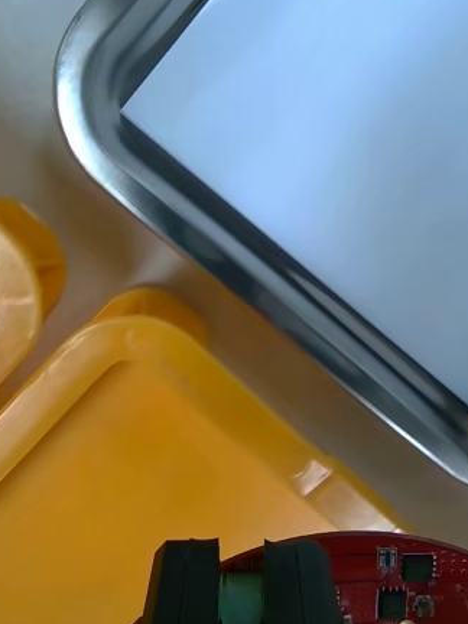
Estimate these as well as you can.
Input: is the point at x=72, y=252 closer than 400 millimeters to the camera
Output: yes
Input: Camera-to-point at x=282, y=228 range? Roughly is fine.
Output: around 229 millimeters
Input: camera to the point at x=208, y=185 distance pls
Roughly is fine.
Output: around 222 millimeters
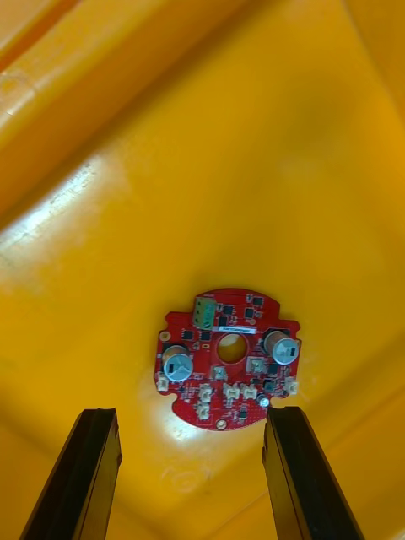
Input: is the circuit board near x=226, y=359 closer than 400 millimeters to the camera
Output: yes
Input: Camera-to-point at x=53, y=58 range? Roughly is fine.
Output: around 102 millimeters
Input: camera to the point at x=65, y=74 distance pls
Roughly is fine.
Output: around 104 millimeters
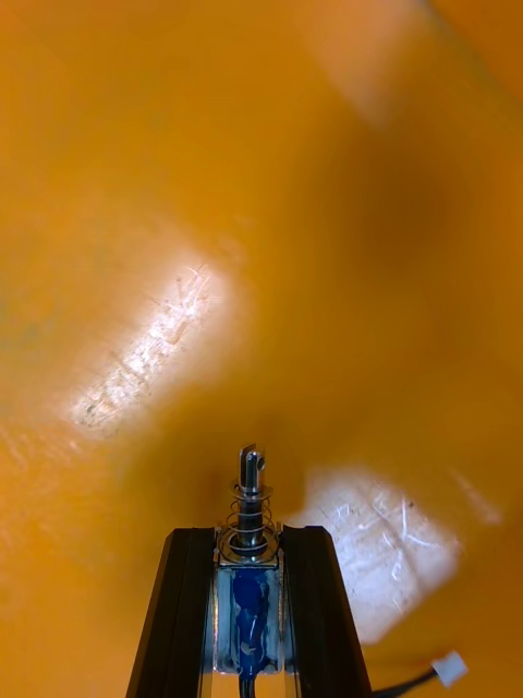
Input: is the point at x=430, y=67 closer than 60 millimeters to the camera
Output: no
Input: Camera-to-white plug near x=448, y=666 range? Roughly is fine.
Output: around 123 millimeters
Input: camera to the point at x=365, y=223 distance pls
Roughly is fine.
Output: around 101 millimeters
